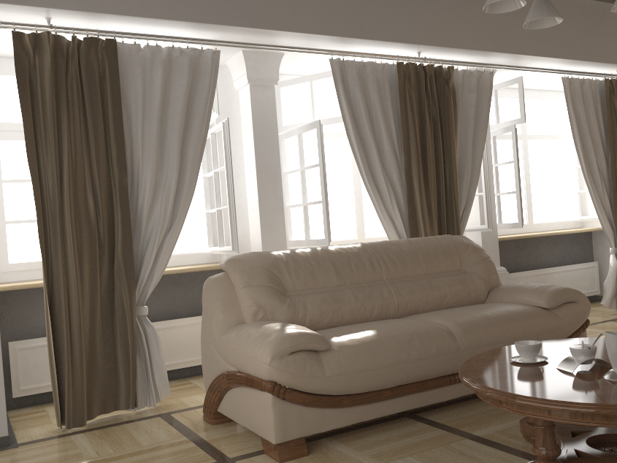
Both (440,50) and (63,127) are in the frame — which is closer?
(63,127)

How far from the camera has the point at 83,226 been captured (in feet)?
12.1

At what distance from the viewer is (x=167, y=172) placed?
4021 mm

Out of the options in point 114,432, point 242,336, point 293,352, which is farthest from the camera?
point 114,432

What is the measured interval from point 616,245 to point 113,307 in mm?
4644

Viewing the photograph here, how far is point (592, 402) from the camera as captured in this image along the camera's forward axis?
198 cm

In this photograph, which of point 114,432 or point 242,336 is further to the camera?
point 114,432

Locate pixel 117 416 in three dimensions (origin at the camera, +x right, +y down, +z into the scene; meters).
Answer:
(-1.11, 1.08, 3.81)

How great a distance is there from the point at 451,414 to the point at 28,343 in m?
2.67

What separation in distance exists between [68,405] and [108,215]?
1.08 metres

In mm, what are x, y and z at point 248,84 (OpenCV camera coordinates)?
(-430, -1059, 4687)

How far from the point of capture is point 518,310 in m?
3.58

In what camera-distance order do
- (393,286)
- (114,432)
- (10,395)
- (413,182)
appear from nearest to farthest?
(114,432)
(393,286)
(10,395)
(413,182)

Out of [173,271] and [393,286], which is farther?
[173,271]

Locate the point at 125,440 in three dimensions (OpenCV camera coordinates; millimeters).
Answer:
(-931, 1064, 3323)

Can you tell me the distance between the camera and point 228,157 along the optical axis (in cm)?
437

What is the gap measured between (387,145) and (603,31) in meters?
2.57

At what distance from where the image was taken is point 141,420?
12.1 feet

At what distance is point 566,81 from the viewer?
5.74 m

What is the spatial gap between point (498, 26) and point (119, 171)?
3.21 meters

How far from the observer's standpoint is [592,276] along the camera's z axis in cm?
674

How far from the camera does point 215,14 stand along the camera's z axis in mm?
4003

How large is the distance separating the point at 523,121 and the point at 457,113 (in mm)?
936
